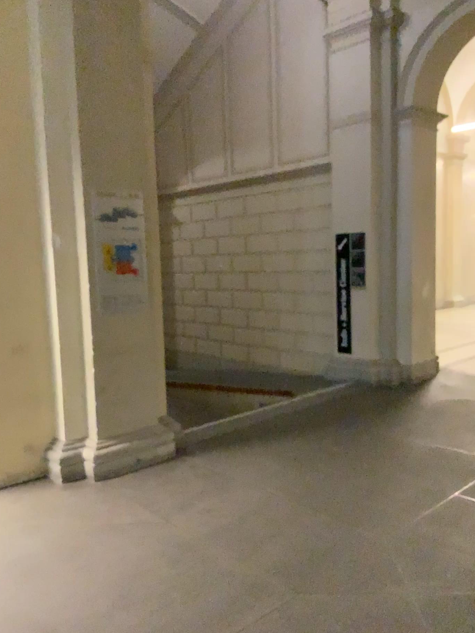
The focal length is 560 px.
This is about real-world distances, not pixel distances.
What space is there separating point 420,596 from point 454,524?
772mm

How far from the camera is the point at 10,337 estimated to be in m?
3.93

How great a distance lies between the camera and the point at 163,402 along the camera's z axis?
15.0 ft

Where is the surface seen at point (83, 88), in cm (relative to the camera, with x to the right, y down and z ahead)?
(-108, -159, 390)

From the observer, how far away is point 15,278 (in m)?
3.92

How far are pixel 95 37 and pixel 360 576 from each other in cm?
379

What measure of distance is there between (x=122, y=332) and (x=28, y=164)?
1.35 m

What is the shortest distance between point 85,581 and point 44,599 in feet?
0.68

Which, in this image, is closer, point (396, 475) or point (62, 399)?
point (396, 475)

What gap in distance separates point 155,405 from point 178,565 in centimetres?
174

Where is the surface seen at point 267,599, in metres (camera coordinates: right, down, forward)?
(0.13, 1.29, 2.54)

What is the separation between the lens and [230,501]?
356cm

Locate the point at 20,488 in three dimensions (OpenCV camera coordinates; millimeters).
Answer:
(-1502, 1191, 3866)

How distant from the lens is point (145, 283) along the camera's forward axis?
4.23 metres

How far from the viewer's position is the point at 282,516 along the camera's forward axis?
3319 millimetres

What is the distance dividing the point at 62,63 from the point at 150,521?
306cm

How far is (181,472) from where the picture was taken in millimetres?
4061

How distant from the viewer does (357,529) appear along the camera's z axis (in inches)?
124

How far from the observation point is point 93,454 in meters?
4.04
